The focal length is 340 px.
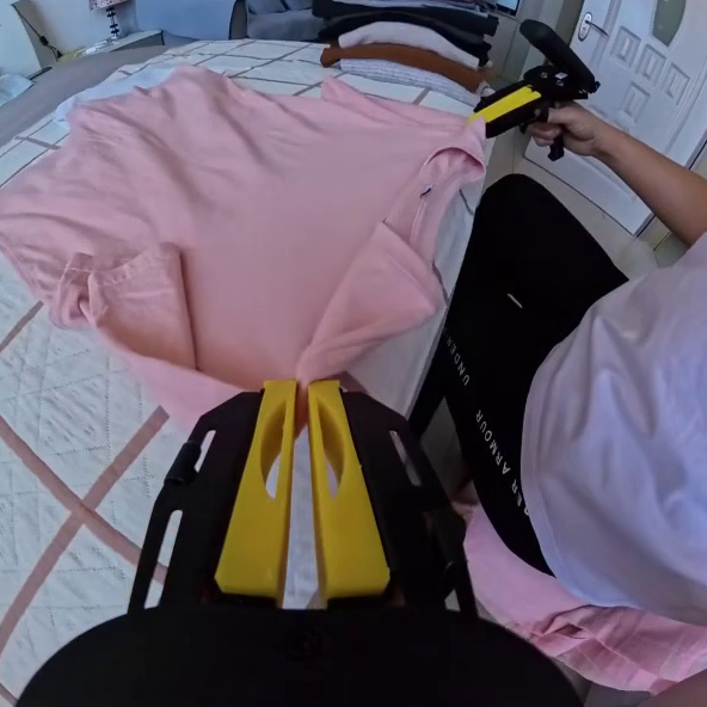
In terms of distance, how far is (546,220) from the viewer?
1.882 feet

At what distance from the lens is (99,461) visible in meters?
0.217

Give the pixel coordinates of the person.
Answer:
(704, 375)

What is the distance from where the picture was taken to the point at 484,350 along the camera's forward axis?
1.700ft

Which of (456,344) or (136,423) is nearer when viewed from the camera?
(136,423)

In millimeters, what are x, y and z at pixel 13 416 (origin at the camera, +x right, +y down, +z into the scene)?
(-329, 54, 213)

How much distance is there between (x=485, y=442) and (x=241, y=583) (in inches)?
18.24

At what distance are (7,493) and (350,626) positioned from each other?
346 millimetres

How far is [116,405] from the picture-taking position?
9.59 inches

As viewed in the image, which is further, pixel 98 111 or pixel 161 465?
pixel 98 111

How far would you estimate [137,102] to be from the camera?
1.638ft

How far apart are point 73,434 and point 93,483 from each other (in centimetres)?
5.2

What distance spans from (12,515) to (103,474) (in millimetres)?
111

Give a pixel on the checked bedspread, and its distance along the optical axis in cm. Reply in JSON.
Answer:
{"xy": [11, 469], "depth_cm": 18.8}

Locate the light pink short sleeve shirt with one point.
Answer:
(238,184)

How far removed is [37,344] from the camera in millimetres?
256

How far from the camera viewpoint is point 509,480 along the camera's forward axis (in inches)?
16.09

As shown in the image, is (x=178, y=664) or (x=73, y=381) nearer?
(x=178, y=664)

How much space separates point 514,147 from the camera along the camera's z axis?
2490mm

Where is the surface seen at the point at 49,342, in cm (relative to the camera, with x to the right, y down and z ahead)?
(-31.7, -2.1, 26.0)
